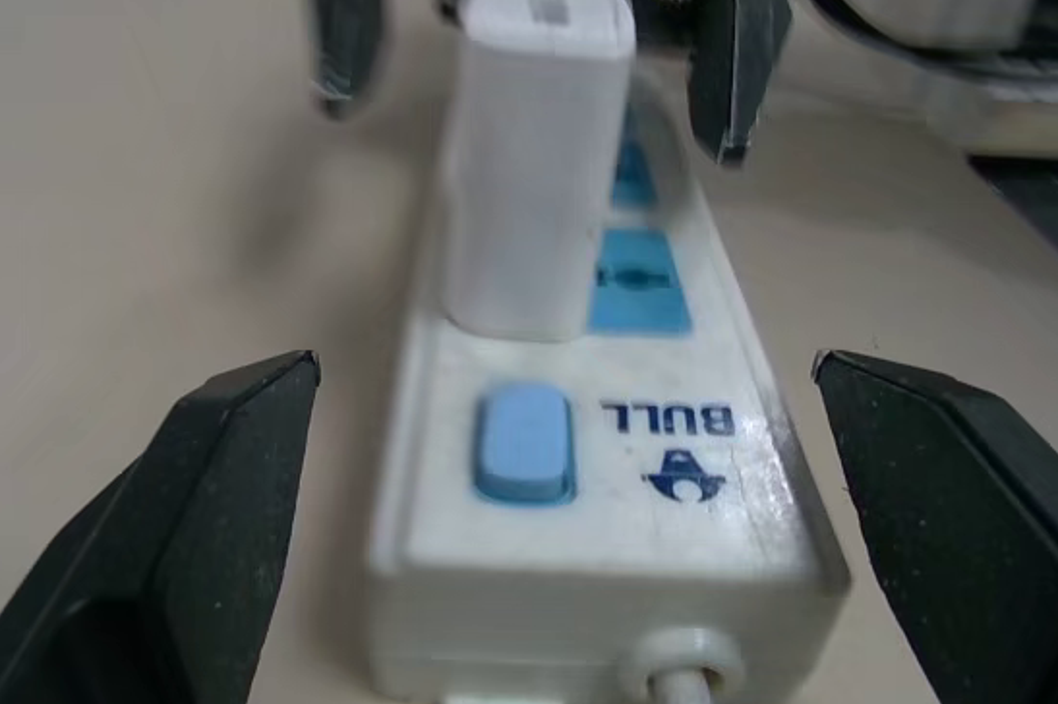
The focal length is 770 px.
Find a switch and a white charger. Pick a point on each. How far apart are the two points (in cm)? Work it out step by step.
Switch: pixel (525, 443), depth ≈ 10.4 cm
White charger: pixel (602, 532), depth ≈ 9.7 cm
Gap in the image plane ≈ 1.4 cm
Depth gap = 10.4 - 9.7 = 0.7 cm
Distance = √(gap in the image plane² + depth gap²) = √(1.4² + 0.7²) = 1.6 cm
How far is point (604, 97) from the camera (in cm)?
10.1
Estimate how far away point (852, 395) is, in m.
0.097
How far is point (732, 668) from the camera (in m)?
0.100
